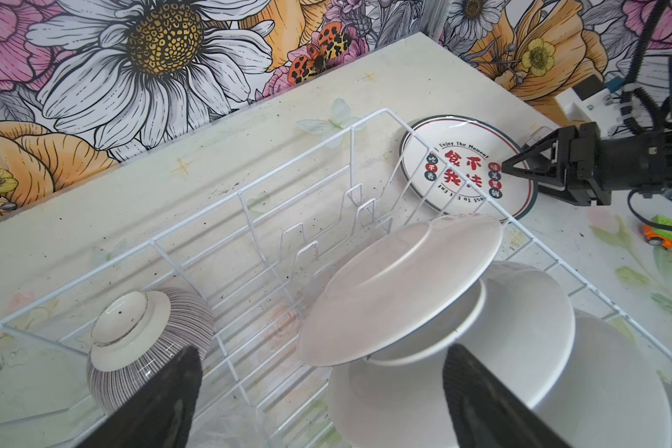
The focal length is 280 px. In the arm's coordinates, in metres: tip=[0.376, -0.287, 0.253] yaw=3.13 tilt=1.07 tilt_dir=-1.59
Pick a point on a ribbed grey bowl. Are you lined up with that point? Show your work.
Ribbed grey bowl: pixel (189, 325)
Going straight down, the gripper lands at: (316, 395)
Gap right in the image: about -0.118 m
Gap up in the image: about 0.051 m
Image right, in the arm's axes = (cos(yaw), sin(yaw)) = (cos(3.13), sin(3.13)) = (-1.000, 0.012)
Image up, in the arm's axes = (-sin(yaw), cos(yaw)) = (-0.012, -1.000)
Move = gap right * image right + gap up * image up = -0.118 * (-1.000, 0.012) + 0.051 * (-0.012, -1.000) = (0.117, -0.052) m
New position = tip + move = (0.376, -0.287) + (0.117, -0.052) = (0.493, -0.339) m
Distance to move = sqrt(0.117^2 + (-0.052)^2) = 0.128 m
Lined up (within 0.02 m)? 0.128 >= 0.02, so no
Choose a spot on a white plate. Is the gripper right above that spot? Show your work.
White plate: pixel (416, 269)
Going straight down, the gripper lands at: (316, 395)
Gap right in the image: about 0.067 m
Gap up in the image: about 0.063 m
Image right, in the arm's axes = (cos(yaw), sin(yaw)) = (cos(3.13), sin(3.13)) = (-1.000, 0.012)
Image up, in the arm's axes = (-sin(yaw), cos(yaw)) = (-0.012, -1.000)
Move = gap right * image right + gap up * image up = 0.067 * (-1.000, 0.012) + 0.063 * (-0.012, -1.000) = (-0.068, -0.062) m
New position = tip + move = (0.376, -0.287) + (-0.068, -0.062) = (0.308, -0.349) m
Distance to move = sqrt((-0.068)^2 + (-0.062)^2) = 0.092 m
Lined up (within 0.02 m)? 0.092 >= 0.02, so no
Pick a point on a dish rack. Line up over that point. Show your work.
Dish rack: pixel (276, 241)
Going straight down, the gripper lands at: (316, 395)
Gap right in the image: about -0.053 m
Gap up in the image: about 0.160 m
Image right, in the arm's axes = (cos(yaw), sin(yaw)) = (cos(3.13), sin(3.13)) = (-1.000, 0.012)
Image up, in the arm's axes = (-sin(yaw), cos(yaw)) = (-0.012, -1.000)
Move = gap right * image right + gap up * image up = -0.053 * (-1.000, 0.012) + 0.160 * (-0.012, -1.000) = (0.051, -0.161) m
New position = tip + move = (0.376, -0.287) + (0.051, -0.161) = (0.427, -0.448) m
Distance to move = sqrt(0.051^2 + (-0.161)^2) = 0.169 m
Lined up to begin with (within 0.02 m)? 0.169 >= 0.02, so no
